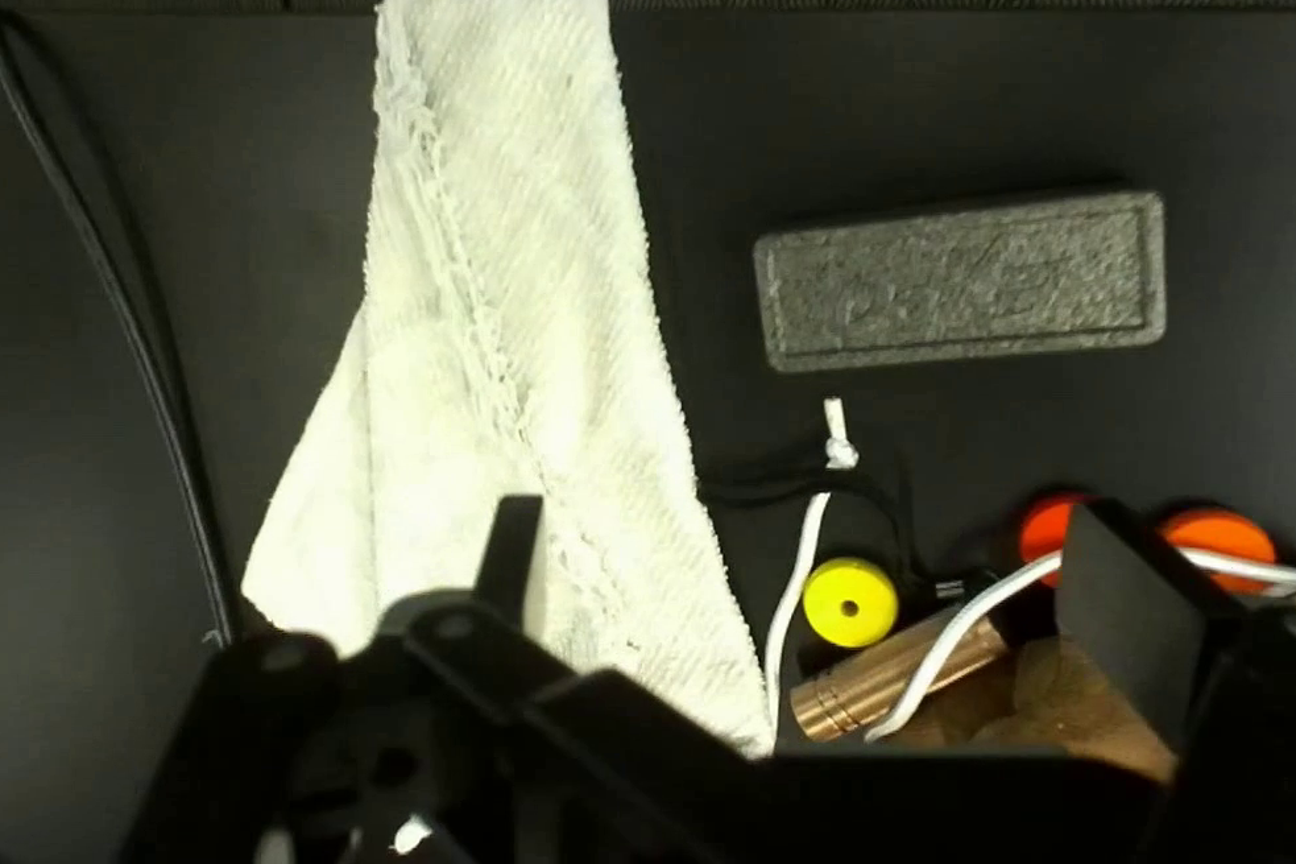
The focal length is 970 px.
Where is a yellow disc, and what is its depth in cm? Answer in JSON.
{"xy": [852, 603], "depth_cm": 38.7}
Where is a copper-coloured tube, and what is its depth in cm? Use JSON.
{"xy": [898, 678], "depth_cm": 37.9}
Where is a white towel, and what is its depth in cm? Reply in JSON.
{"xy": [514, 310], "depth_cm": 36.9}
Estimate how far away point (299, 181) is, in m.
0.409
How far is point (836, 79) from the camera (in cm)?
33.4
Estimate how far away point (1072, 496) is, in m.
0.349
